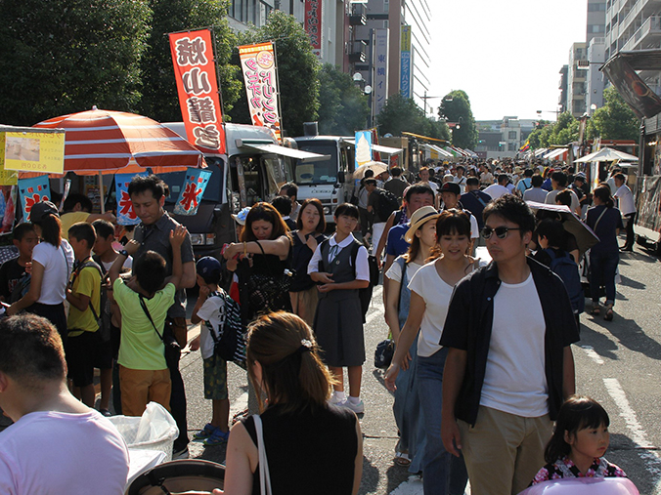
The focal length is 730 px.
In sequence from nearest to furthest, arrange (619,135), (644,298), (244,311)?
(244,311) < (644,298) < (619,135)

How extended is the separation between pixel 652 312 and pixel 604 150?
759 inches

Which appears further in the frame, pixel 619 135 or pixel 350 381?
pixel 619 135

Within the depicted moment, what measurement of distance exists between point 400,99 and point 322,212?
61.9 metres

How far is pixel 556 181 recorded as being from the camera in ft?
38.9

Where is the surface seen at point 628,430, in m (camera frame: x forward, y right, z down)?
(5.70, 2.33, 1.43)

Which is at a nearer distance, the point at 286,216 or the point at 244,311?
the point at 244,311

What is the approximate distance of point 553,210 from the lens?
7.71 metres

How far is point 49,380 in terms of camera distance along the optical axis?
2.25 metres

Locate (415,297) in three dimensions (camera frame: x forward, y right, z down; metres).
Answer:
(4.10, 0.48, 0.28)

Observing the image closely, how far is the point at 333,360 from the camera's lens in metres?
5.74

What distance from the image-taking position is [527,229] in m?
3.22

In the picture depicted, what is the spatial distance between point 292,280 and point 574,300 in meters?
3.65

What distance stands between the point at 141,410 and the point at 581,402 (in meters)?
3.17

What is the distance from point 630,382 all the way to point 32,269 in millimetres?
5376

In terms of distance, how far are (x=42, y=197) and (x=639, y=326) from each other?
741 cm

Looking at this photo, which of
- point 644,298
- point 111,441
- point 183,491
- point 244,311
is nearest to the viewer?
point 111,441

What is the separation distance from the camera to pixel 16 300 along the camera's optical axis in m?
6.12

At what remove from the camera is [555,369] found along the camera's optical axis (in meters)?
3.24

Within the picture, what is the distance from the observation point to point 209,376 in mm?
5395

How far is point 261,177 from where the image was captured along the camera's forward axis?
50.4ft

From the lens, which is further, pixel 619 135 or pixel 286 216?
pixel 619 135

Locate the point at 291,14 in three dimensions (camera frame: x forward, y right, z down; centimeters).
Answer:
(3189, -169, -1026)
